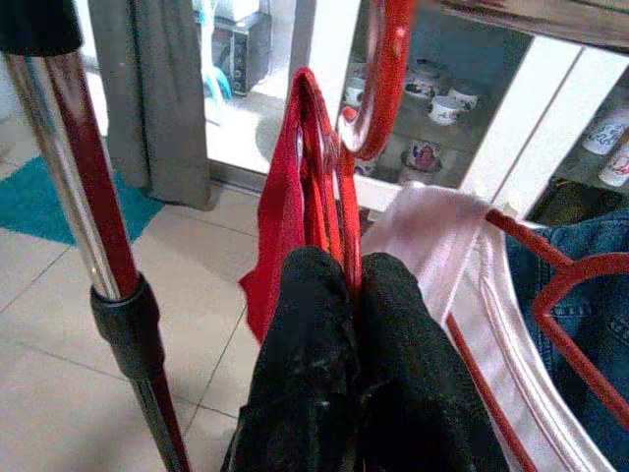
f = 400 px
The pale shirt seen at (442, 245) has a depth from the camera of 21.2 centimeters.
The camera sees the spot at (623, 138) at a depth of 67.7 centimeters.
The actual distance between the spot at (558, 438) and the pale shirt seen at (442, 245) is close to 10.1 centimeters.
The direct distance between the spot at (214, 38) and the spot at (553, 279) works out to 98.9 centimeters.
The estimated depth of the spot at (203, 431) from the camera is 80.7 centimeters.
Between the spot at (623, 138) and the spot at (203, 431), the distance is 95.3 centimeters.
